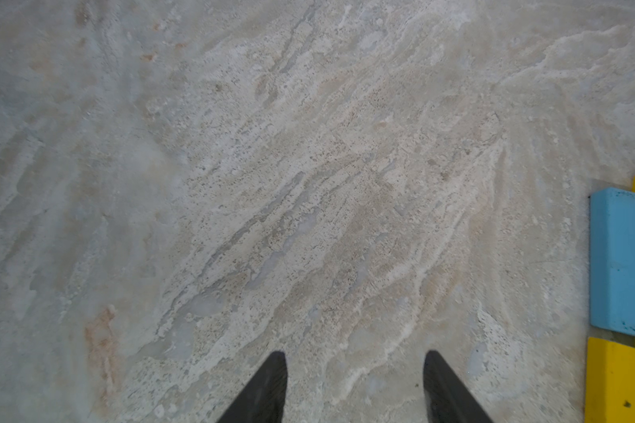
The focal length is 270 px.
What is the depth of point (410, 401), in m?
0.161
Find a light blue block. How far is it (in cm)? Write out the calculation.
Pixel: (622, 287)
Edges: (623, 190), (623, 332)
Span in pixels = 332 − 190 = 142 px
Real span ≈ 8.6 cm
Depth = focal length × real span ÷ span in pixels = 270 × 8.6 ÷ 142 = 16.4 cm
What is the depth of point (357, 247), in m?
0.182
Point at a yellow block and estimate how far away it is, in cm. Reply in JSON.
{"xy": [622, 370], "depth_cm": 15.6}
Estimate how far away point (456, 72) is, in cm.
21.7
